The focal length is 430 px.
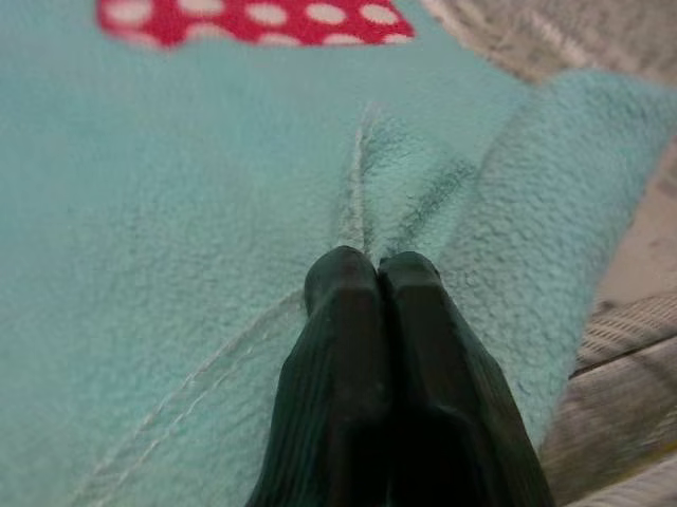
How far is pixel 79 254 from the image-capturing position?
91 millimetres

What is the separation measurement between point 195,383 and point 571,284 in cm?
8.0

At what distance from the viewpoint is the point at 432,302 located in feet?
0.234

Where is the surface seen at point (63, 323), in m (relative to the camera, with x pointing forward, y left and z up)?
(0.084, 0.054, -0.015)

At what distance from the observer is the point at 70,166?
4.03 inches

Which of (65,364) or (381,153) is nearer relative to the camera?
(65,364)

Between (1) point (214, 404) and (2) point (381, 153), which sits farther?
(2) point (381, 153)

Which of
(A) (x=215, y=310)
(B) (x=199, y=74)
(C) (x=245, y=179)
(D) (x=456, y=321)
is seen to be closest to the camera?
(D) (x=456, y=321)

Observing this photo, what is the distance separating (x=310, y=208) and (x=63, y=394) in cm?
6.5

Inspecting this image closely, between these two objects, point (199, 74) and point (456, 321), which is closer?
point (456, 321)

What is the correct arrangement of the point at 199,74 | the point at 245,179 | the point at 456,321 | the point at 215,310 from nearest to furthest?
the point at 456,321
the point at 215,310
the point at 245,179
the point at 199,74

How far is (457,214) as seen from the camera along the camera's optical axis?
0.355ft

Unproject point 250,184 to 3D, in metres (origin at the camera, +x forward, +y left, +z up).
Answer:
(0.110, 0.023, 0.017)

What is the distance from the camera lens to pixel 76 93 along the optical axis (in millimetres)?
117

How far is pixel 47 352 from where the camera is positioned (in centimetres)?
8.1

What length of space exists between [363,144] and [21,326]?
90 millimetres

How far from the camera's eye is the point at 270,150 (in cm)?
11.9

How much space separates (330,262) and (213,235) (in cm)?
3.3

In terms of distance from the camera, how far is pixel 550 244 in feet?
0.310

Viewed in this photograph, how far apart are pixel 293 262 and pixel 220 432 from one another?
3.9 cm

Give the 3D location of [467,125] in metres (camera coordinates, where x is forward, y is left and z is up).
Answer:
(0.140, -0.042, 0.041)

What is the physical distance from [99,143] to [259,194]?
0.042 m

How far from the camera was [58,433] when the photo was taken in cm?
7.4
